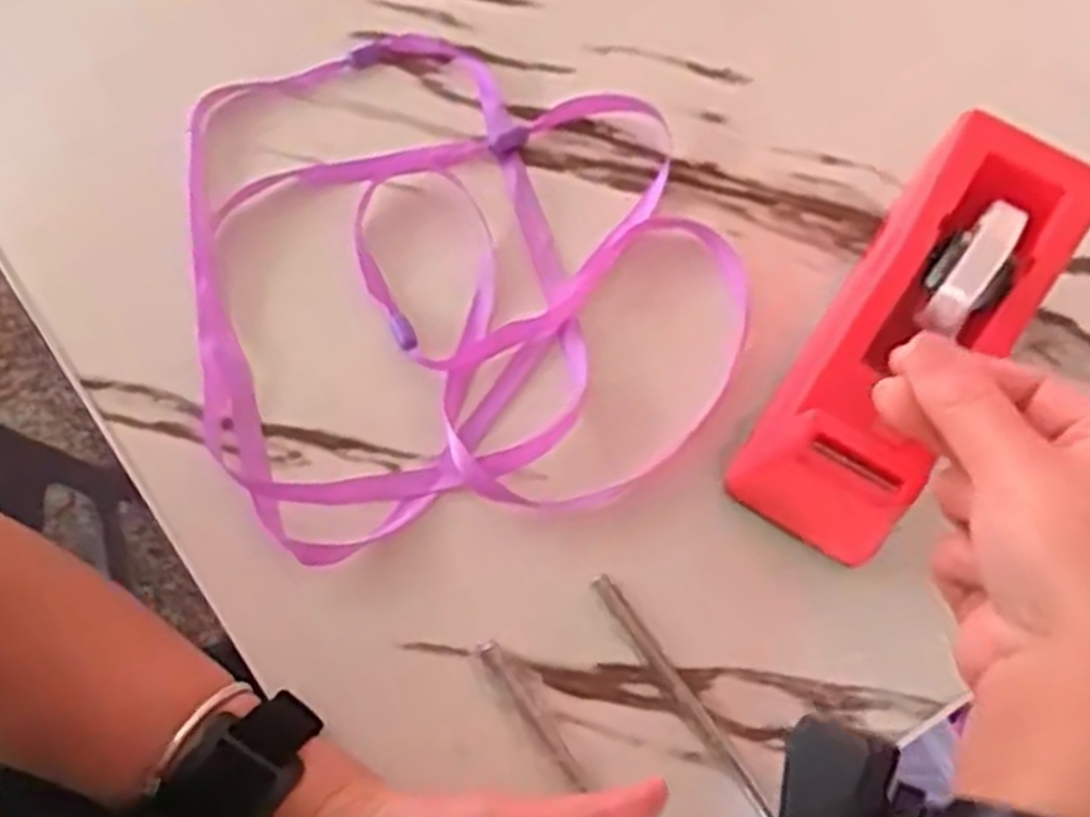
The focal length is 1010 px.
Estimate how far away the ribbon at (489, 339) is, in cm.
40.7
